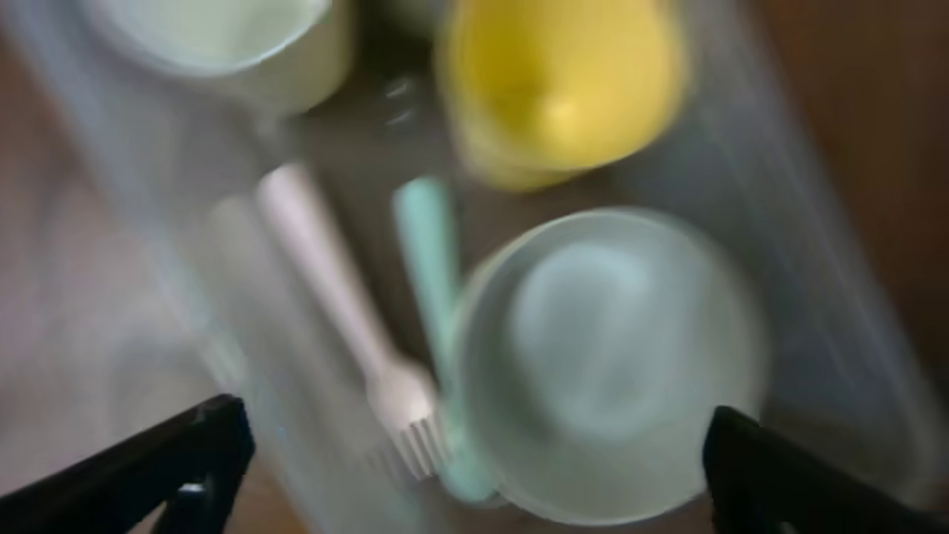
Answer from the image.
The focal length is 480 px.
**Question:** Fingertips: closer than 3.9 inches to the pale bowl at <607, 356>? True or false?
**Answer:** false

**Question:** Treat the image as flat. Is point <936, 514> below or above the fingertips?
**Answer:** below

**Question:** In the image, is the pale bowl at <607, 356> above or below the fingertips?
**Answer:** above

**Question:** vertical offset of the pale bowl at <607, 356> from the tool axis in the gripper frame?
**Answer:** down: 2.0 inches

